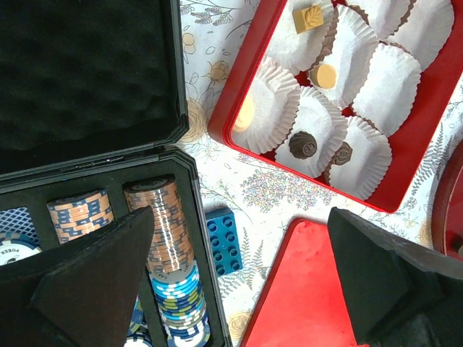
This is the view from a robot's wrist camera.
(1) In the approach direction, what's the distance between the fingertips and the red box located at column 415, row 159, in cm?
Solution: Something like 13.5 centimetres.
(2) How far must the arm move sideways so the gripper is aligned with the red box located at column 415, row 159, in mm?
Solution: I'd say 175 millimetres right.
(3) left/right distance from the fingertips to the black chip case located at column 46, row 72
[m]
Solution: Roughly 0.115 metres left for the black chip case located at column 46, row 72.
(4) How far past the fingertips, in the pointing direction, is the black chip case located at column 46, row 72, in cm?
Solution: That'd be 8.1 centimetres.
